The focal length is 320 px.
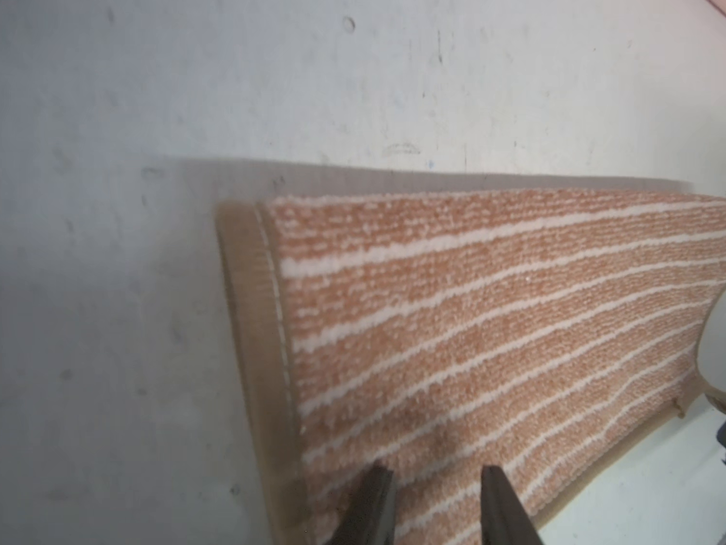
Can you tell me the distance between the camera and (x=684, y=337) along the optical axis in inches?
6.64

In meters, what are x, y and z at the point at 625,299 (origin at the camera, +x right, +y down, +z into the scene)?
(0.123, 0.012, 0.137)

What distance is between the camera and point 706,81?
18.4cm

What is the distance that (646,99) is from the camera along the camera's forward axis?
15.7cm

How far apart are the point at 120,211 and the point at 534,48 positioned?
0.475 feet

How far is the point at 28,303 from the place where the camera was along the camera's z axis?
0.228 ft

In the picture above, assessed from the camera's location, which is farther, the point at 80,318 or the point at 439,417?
the point at 439,417

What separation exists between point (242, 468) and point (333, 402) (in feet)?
0.095

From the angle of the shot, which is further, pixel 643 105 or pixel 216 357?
pixel 643 105

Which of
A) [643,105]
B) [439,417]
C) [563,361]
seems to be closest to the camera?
[439,417]

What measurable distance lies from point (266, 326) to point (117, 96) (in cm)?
5.3

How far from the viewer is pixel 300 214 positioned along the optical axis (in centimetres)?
7.5

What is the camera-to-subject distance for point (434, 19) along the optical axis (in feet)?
0.340

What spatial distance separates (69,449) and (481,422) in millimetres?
105

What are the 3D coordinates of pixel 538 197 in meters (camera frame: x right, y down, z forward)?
(0.061, -0.024, 0.106)

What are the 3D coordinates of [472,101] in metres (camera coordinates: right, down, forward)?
(0.039, -0.056, 0.111)

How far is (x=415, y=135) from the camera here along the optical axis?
0.336 feet

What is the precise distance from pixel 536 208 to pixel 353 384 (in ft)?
0.266

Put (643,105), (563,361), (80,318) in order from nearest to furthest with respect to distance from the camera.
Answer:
(80,318), (563,361), (643,105)

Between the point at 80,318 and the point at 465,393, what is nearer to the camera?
the point at 80,318

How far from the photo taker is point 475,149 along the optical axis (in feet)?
0.368

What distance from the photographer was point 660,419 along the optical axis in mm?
167
